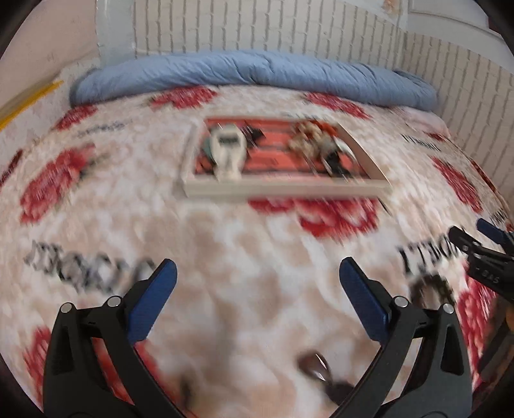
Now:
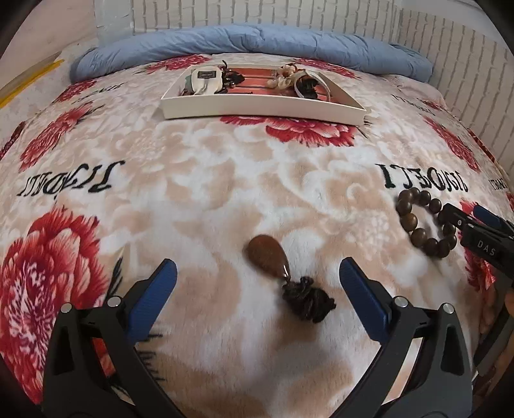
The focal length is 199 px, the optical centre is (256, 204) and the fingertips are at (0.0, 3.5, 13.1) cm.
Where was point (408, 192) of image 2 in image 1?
[423, 281]
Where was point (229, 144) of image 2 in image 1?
[266, 245]
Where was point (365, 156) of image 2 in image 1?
[387, 240]
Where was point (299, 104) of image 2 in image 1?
[331, 190]
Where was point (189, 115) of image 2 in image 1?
[212, 194]
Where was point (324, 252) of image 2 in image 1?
[356, 358]
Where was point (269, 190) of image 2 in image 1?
[311, 304]
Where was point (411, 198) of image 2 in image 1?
[425, 286]
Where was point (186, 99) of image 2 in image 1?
[214, 185]
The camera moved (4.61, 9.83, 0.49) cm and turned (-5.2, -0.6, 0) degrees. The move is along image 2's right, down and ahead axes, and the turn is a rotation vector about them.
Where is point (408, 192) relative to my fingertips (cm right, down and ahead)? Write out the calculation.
Same point in image 1: (423, 281)
Lens distortion: too large to triangulate
Depth ≈ 17.9 cm
Right of the camera ≈ 17.4 cm
Down from the camera ≈ -1.4 cm
Offset = (right, down, depth) - fingertips = (17.4, -1.4, 17.9) - (0.0, 3.5, 13.1) = (17.4, -4.9, 4.8) cm
Between the fingers? no
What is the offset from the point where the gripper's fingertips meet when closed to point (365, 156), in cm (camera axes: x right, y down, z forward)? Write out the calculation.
Same point in image 1: (387, 240)
Lens distortion: too large to triangulate
Depth ≈ 23.8 cm
Right of the camera ≈ 14.9 cm
Down from the camera ≈ -6.6 cm
Offset = (right, down, depth) - fingertips = (14.9, -6.6, 23.8) - (0.0, 3.5, 13.1) = (14.9, -10.1, 10.7) cm
Between the fingers? no
